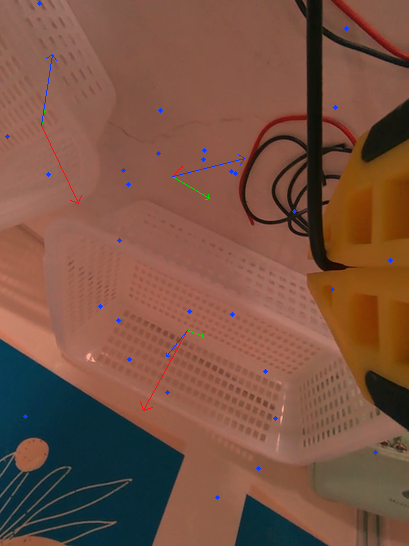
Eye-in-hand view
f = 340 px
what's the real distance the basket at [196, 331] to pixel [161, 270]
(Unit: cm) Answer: The distance is about 23.4 cm.
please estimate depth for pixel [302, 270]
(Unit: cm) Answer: The depth is 33.9 cm.
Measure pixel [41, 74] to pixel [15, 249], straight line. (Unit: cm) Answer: ~35.7 cm
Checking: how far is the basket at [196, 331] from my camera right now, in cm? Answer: Depth: 46.9 cm.
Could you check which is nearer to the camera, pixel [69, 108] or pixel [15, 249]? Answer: Should be pixel [69, 108].
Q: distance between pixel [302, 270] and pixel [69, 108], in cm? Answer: Around 24.9 cm, point to point.
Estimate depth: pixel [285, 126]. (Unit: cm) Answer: 25.3 cm or so.
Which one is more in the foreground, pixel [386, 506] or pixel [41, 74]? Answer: Should be pixel [41, 74].
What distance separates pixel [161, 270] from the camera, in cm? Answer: About 25.1 cm from the camera.
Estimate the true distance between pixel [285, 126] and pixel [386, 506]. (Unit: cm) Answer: Close to 50.7 cm.
